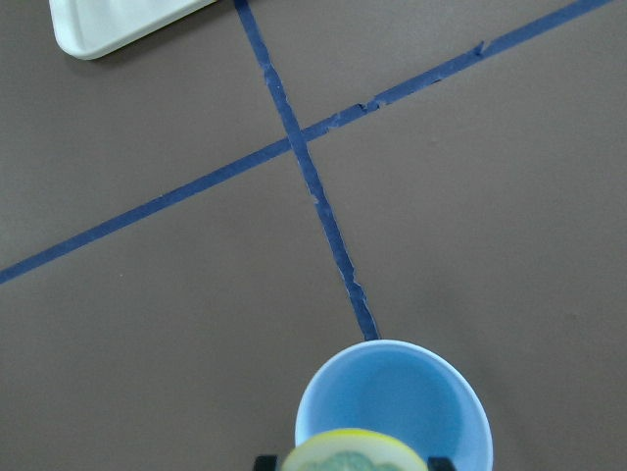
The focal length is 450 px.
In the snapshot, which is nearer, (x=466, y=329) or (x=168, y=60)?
(x=466, y=329)

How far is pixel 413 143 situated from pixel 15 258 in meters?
0.307

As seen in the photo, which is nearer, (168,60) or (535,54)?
(535,54)

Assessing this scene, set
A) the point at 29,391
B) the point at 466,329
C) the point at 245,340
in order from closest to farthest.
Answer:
the point at 466,329
the point at 245,340
the point at 29,391

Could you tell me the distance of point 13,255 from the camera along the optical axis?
346 mm

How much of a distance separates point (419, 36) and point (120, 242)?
25.1cm

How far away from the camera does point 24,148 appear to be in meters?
0.363

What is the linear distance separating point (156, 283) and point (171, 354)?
0.164ft

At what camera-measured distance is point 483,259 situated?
26.4cm

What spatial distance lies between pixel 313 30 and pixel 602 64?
0.603 ft

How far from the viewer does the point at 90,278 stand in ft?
1.070

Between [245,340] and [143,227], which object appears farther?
[143,227]

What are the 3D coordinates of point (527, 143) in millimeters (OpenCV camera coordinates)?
(127, -54, 270)

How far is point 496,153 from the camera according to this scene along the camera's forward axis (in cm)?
27.3

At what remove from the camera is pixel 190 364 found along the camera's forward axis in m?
0.296

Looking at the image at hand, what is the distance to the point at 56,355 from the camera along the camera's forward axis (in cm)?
32.1

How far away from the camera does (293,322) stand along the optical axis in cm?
28.4

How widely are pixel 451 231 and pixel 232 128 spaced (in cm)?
16.5

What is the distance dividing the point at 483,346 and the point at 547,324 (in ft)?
0.119

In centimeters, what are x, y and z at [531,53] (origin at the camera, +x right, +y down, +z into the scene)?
(13.4, -11.1, 27.9)

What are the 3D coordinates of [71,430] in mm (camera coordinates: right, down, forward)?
(-166, 134, 308)

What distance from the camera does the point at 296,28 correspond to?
32.3 centimetres

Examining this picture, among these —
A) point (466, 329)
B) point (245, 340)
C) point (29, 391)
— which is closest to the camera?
point (466, 329)
